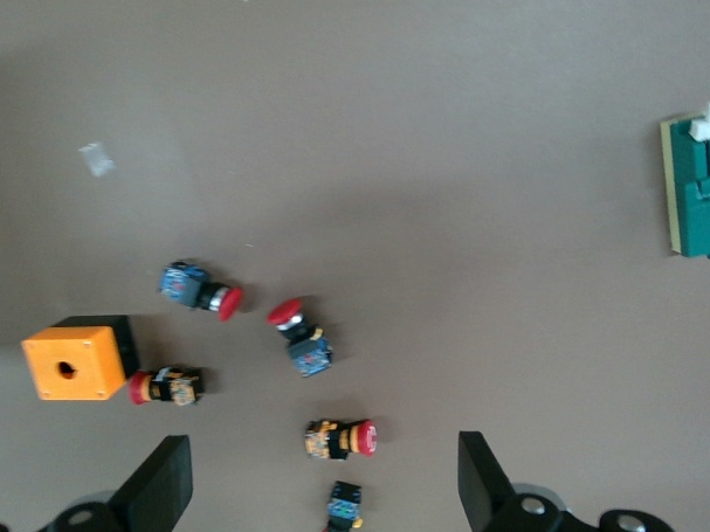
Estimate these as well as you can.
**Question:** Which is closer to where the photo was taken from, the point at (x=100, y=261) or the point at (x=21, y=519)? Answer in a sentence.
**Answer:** The point at (x=100, y=261) sits closer.

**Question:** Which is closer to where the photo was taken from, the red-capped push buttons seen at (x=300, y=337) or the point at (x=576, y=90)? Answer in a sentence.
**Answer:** The point at (x=576, y=90) sits closer.

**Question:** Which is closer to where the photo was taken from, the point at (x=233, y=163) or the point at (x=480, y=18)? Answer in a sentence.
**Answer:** The point at (x=480, y=18) sits closer.

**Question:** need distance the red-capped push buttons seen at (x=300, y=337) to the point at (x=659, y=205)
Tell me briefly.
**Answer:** Close to 36.3 centimeters.

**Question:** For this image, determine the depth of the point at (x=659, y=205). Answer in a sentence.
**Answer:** That's 40.7 centimeters.

